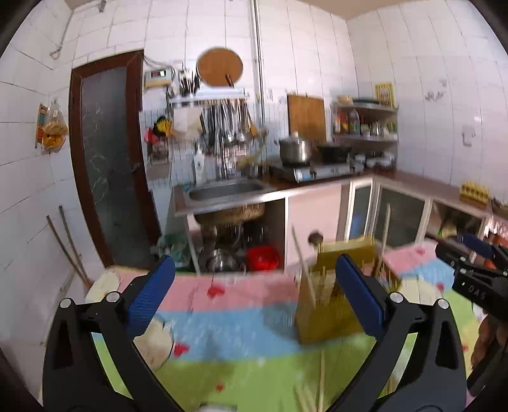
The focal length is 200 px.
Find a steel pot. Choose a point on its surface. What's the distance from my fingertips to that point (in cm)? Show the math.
Where the fingertips would meet: pixel (253, 252), depth ≈ 13.1 cm
Steel pot: pixel (295, 151), depth ≈ 129.0 cm
Forward = object depth - fingertip depth = 129.0 - 13.1 = 115.9 cm
Right of the fingertips ≈ 28.2 cm
Down from the fingertips ≈ -38.1 cm
Total distance = sqrt(forward^2 + right^2 + down^2) = sqrt(115.9^2 + 28.2^2 + (-38.1)^2) = 125.2 cm
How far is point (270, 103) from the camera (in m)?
1.509
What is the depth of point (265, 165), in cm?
152.7
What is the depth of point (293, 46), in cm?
142.2
